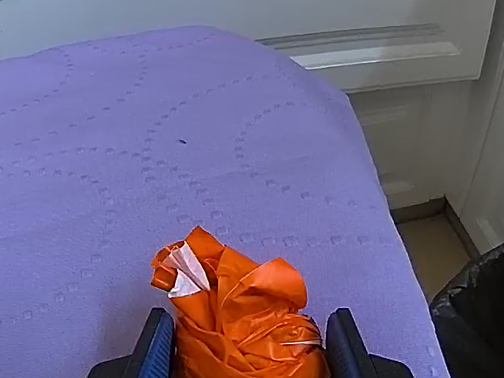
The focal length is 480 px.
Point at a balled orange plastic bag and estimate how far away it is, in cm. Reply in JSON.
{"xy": [243, 371], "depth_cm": 10.1}
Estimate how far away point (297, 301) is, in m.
0.117
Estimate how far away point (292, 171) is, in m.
0.201
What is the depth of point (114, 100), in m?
0.254
